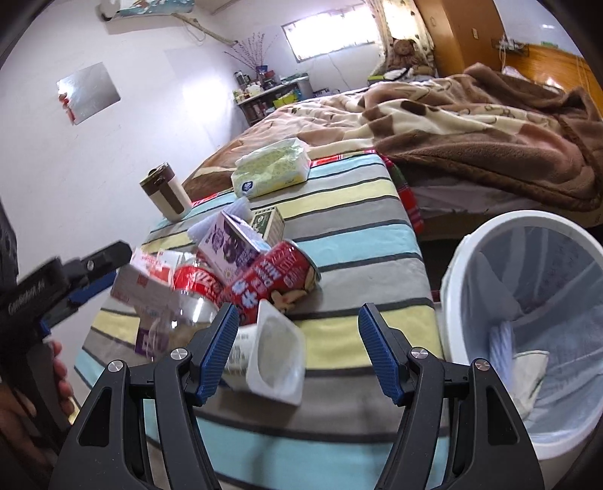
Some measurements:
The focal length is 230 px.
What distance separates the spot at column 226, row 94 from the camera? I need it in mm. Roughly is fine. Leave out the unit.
1891

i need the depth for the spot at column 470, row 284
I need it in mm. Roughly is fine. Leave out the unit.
170

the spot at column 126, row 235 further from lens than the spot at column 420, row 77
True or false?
False.

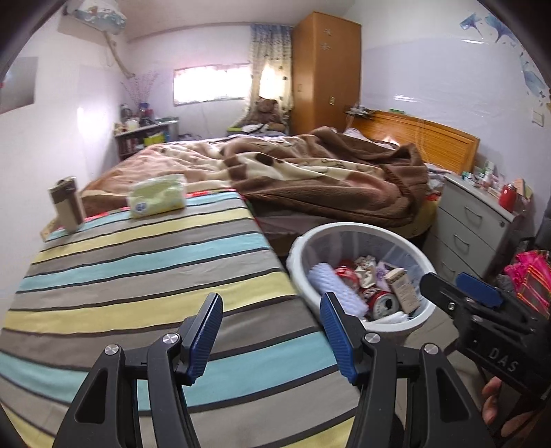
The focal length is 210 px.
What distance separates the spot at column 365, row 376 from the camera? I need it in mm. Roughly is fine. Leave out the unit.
58

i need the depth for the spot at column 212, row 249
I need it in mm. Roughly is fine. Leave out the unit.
320

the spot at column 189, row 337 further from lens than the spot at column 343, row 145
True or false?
False.

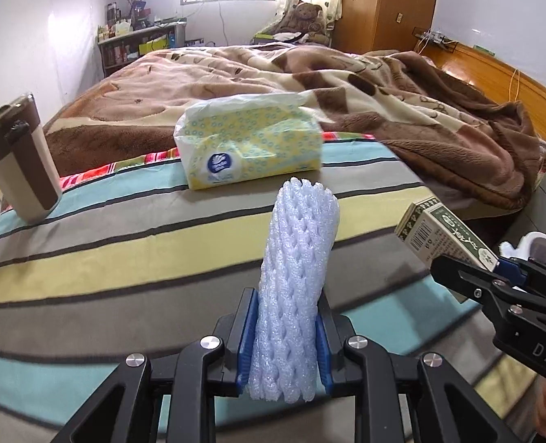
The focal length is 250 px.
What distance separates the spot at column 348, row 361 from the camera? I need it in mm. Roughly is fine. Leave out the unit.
70

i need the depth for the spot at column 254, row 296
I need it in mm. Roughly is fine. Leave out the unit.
104

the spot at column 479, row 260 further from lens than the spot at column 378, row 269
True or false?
False.

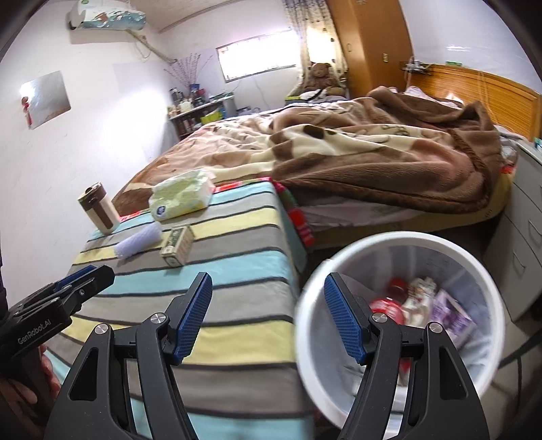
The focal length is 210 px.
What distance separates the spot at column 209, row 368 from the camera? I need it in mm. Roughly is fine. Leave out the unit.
164

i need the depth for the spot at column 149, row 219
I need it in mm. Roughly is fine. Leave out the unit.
443

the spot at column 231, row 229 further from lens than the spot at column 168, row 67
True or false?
False.

